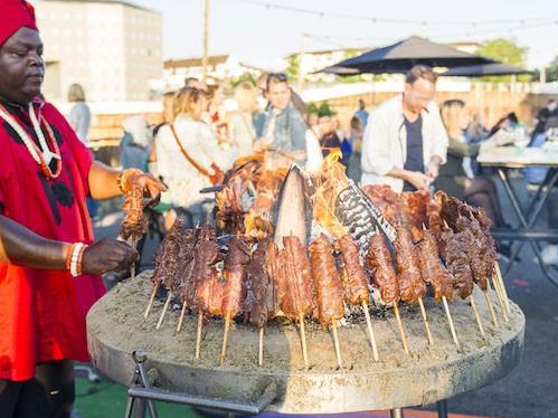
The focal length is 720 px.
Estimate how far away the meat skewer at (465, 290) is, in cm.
252.7
